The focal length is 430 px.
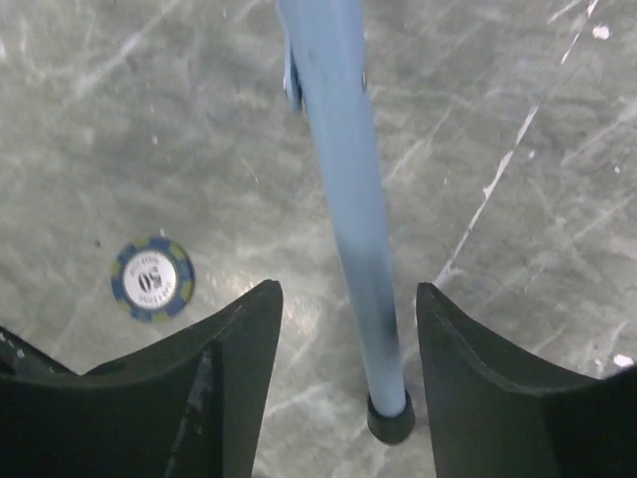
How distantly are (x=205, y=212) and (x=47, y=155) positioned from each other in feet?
0.286

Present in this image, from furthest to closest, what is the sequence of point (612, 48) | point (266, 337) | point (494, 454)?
1. point (612, 48)
2. point (266, 337)
3. point (494, 454)

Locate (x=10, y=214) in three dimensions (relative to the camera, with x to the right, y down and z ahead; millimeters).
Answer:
(-152, -12, 229)

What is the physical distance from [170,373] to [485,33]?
18.7 cm

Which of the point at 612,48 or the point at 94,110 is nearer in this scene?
the point at 612,48

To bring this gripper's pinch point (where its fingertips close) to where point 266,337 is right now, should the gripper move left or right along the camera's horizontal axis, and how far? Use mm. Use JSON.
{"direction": "left", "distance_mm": 25}

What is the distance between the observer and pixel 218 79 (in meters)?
0.209

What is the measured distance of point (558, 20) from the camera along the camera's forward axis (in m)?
0.178

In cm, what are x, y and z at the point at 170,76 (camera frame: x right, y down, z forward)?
(-7.0, -7.8, 21.4)

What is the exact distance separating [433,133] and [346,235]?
0.107m

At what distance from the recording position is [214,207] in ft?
0.683

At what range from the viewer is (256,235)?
20.4 cm

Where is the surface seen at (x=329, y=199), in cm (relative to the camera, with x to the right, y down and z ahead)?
(0.3, -0.9, 9.8)

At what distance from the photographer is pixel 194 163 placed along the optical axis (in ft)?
0.691

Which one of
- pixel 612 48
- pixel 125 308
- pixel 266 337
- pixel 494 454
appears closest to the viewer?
pixel 494 454

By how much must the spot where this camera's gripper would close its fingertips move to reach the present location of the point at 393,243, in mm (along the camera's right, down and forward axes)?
(24, -16, 42)

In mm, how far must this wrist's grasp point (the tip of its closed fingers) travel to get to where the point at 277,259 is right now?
60

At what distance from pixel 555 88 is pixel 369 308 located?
136 millimetres

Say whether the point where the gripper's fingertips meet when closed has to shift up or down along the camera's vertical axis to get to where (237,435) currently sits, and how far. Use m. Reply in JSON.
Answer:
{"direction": "down", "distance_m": 0.028}

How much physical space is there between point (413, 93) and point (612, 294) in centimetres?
12.3

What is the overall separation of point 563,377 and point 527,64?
0.524ft

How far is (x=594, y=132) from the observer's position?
0.572ft

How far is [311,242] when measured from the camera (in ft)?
0.652

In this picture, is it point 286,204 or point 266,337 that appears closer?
point 266,337

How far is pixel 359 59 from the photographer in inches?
2.98

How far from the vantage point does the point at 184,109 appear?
0.212 meters
